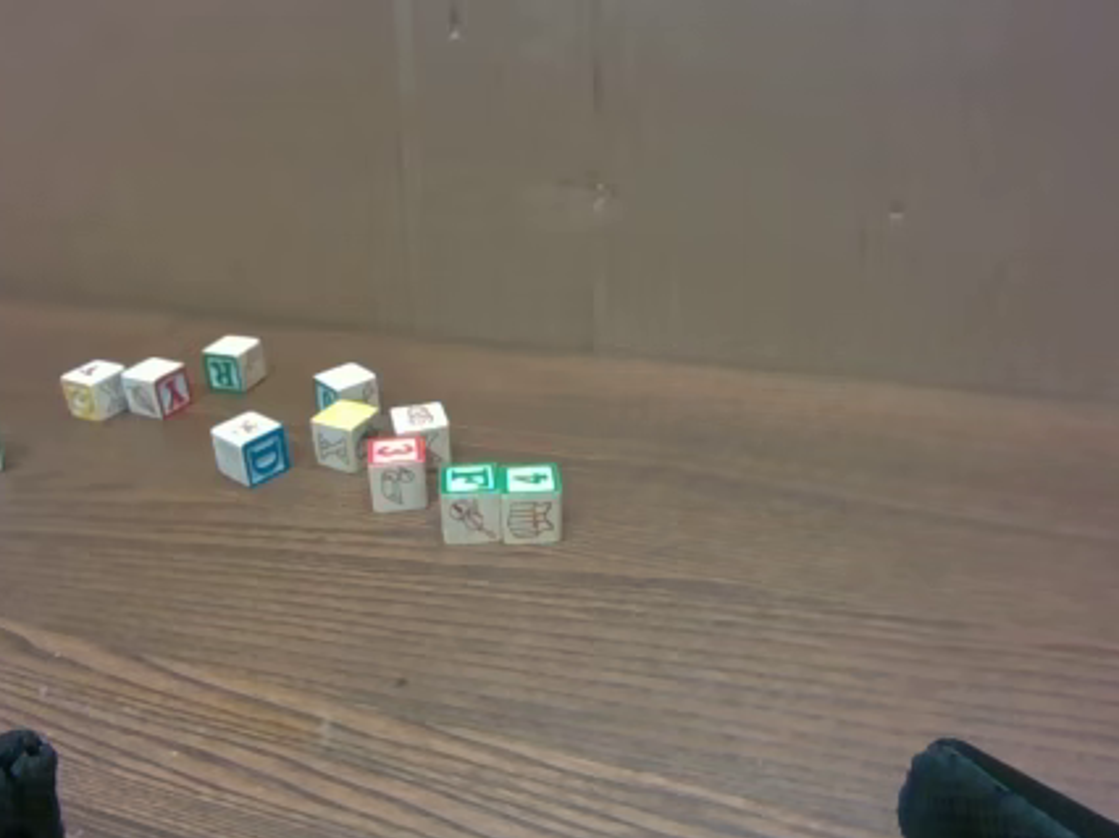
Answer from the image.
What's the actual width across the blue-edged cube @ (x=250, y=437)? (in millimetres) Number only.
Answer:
42
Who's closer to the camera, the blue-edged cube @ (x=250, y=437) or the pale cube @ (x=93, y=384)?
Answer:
blue-edged cube
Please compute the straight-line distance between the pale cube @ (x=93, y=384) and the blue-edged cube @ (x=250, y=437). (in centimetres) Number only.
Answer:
15.1
